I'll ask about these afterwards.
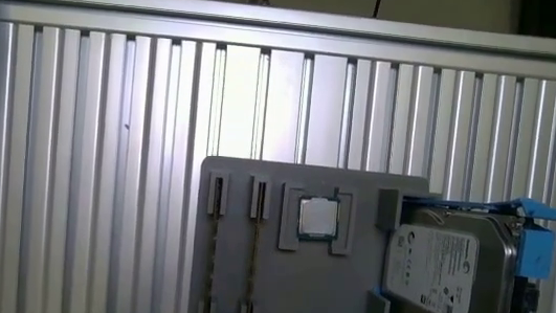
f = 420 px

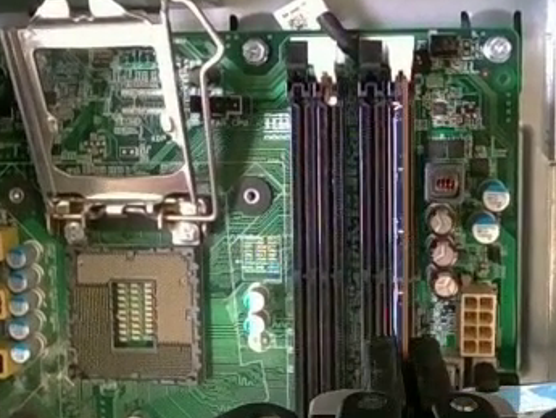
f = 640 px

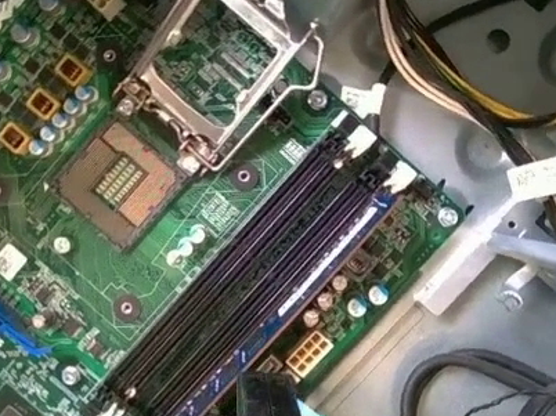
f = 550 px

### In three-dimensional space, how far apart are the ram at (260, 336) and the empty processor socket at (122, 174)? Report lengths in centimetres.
The straight-line distance between the ram at (260, 336) and the empty processor socket at (122, 174) is 8.8 centimeters.

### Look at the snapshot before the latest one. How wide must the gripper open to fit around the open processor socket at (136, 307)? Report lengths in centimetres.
The width of the open processor socket at (136, 307) is 4.1 centimeters.

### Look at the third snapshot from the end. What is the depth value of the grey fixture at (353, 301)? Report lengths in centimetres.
The camera is separated from the grey fixture at (353, 301) by 37.2 centimeters.

